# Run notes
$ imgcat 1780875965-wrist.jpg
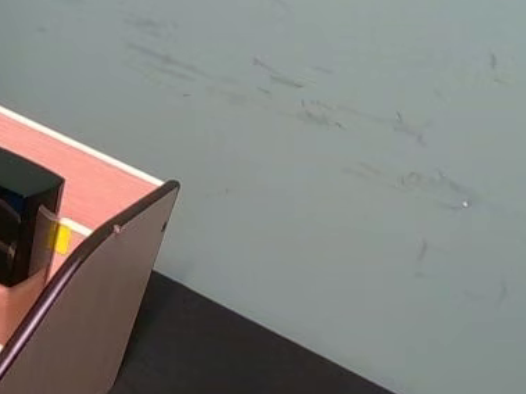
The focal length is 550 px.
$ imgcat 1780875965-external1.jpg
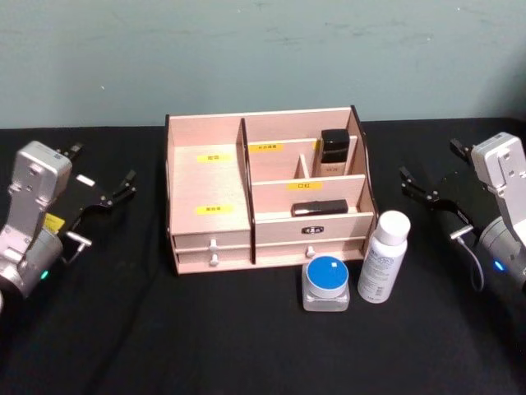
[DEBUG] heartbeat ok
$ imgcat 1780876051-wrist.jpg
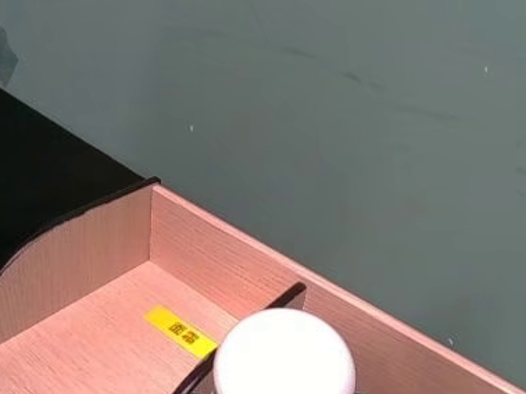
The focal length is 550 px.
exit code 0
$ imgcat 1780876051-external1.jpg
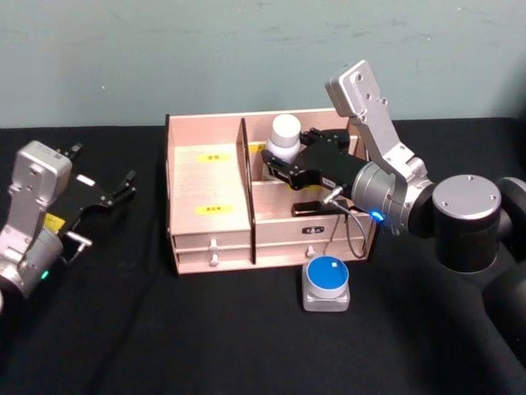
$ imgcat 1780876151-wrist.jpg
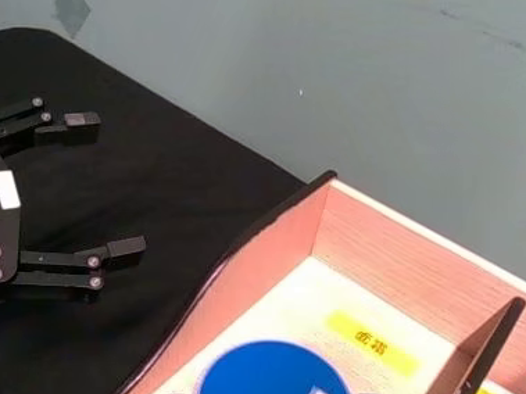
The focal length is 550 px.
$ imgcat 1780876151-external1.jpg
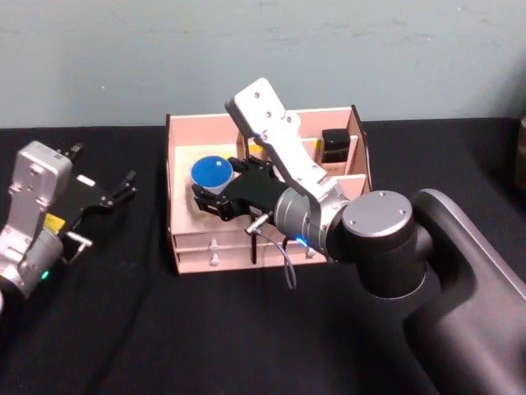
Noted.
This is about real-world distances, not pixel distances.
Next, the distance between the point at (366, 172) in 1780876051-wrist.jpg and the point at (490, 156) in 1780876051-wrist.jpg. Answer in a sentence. I get 9.1cm.
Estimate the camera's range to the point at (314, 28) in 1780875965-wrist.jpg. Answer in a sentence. It's roughly 38.1cm from the lens.
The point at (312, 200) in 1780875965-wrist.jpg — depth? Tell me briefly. Looks like 41.2cm.
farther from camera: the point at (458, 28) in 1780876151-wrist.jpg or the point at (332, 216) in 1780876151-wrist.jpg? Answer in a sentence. The point at (458, 28) in 1780876151-wrist.jpg is the more distant one.
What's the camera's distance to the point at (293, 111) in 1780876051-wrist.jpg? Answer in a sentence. It's roughly 43.9cm from the lens.
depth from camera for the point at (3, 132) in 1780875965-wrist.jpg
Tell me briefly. Approximately 27.6cm.
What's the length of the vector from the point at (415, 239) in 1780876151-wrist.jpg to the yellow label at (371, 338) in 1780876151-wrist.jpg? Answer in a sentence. It's about 5.6cm.
